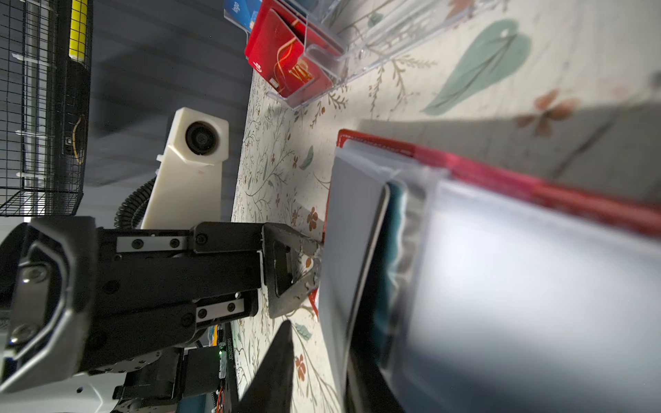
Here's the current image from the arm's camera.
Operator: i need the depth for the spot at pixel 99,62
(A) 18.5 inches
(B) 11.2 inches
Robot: A
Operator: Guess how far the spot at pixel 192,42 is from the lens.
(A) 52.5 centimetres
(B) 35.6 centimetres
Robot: A
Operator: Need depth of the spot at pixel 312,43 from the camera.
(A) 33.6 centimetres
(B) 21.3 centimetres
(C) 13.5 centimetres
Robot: C
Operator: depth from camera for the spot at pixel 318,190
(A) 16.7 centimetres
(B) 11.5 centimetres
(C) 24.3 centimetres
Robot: A
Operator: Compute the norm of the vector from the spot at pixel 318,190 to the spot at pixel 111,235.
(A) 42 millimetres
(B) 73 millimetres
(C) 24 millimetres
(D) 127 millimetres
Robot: D
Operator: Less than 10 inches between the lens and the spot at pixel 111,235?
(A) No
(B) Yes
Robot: B
